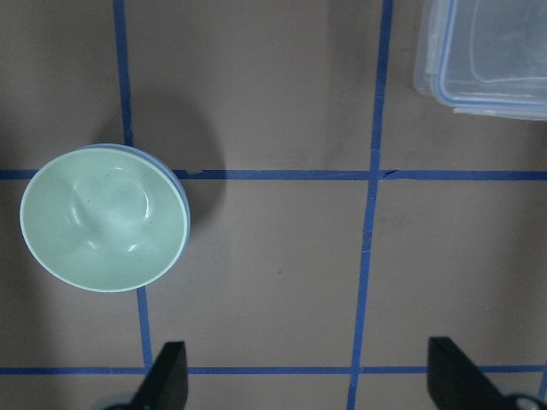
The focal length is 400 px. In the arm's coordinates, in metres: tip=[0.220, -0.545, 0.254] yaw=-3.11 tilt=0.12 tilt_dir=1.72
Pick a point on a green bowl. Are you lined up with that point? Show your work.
Green bowl: pixel (105, 215)
Going straight down, the gripper lands at: (283, 203)
Error right in the image ≈ -0.179 m
Error up in the image ≈ -0.006 m
Image right, in the arm's axes = (cos(yaw), sin(yaw)) = (cos(-3.11), sin(-3.11)) = (-1.000, -0.032)
Image up, in the arm's axes = (-sin(yaw), cos(yaw)) = (0.032, -1.000)
Move = error right * image right + error up * image up = -0.179 * (-1.000, -0.032) + (-0.006) * (0.032, -1.000) = (0.179, 0.012) m
Goal = tip + move = (0.220, -0.545) + (0.179, 0.012) = (0.399, -0.533) m
Length of the move = sqrt(0.179^2 + 0.012^2) = 0.179 m
Lined up (within 0.02 m)? 0.179 >= 0.02, so no
